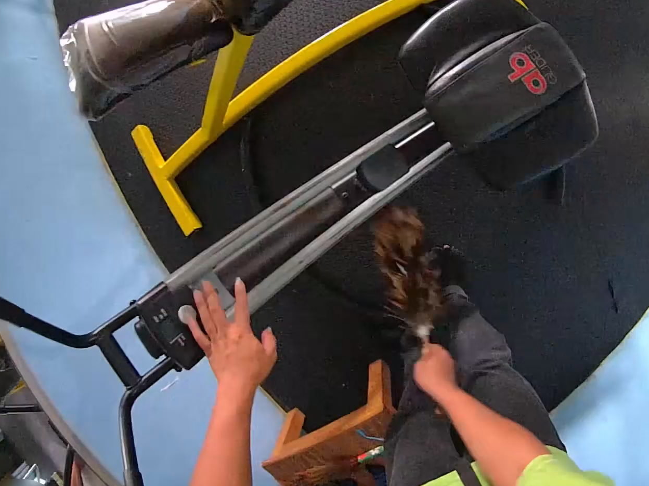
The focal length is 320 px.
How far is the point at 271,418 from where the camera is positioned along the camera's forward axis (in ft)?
3.357

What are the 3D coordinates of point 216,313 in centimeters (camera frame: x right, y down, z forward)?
(-15.5, 9.8, 43.1)

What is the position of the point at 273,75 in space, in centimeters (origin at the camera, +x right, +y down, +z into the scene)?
(-15.5, -47.3, 81.2)

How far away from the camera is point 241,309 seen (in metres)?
0.441

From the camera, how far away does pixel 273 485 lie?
2.639 ft

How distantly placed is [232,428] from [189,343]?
16.5 centimetres

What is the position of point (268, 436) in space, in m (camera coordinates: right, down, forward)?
(-0.208, 0.656, 0.944)

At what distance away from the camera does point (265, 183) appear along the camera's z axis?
211.0cm

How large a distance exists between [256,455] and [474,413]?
790 millimetres

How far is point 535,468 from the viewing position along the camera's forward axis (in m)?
0.220

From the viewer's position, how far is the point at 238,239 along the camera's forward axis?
22.97 inches

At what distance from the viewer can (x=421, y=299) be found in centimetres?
60.8

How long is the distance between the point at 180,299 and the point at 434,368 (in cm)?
43.3

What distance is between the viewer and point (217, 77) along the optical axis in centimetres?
68.2

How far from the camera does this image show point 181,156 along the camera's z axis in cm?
93.6

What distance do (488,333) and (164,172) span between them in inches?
41.76
